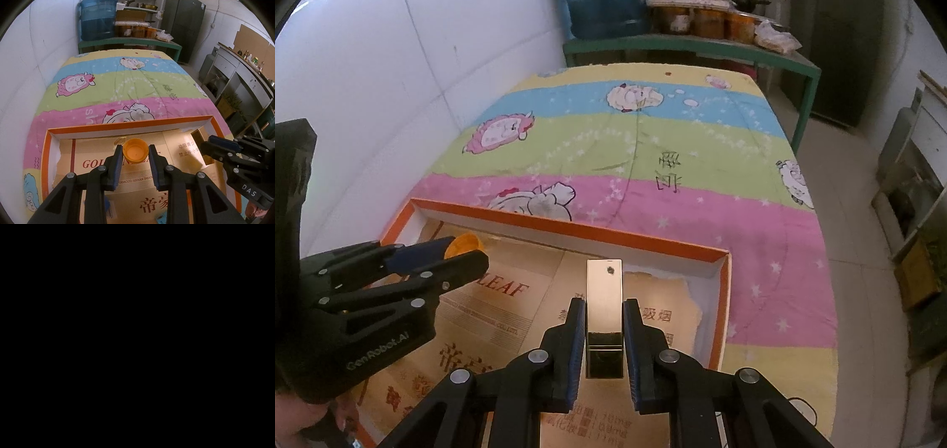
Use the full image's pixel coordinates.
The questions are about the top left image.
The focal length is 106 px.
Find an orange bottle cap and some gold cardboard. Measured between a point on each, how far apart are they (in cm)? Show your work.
Orange bottle cap: pixel (136, 150), depth: about 12.2 cm
Gold cardboard: pixel (96, 155), depth: about 13.9 cm
Difference in the image plane: about 5.9 cm
Depth difference = 13.9 - 12.2 = 1.7 cm
Total distance = sqrt(difference in the image plane^2 + depth difference^2) = sqrt(5.9^2 + 1.7^2) = 6.1 cm
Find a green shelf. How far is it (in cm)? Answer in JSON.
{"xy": [131, 42], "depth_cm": 59.9}
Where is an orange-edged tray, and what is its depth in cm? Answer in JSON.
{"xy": [131, 124], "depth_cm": 14.6}
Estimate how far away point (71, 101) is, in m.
0.197
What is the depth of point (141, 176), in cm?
12.8
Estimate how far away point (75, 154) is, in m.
0.133
